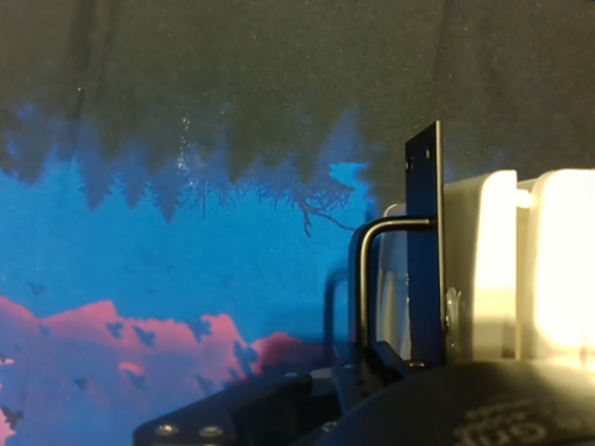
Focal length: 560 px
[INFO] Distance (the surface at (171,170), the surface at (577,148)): 0.276 m
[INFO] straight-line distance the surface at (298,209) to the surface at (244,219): 0.036 m
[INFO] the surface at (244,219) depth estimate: 0.370 m
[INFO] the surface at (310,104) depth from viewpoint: 0.375 m
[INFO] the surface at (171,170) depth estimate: 0.365 m
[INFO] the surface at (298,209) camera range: 0.374 m
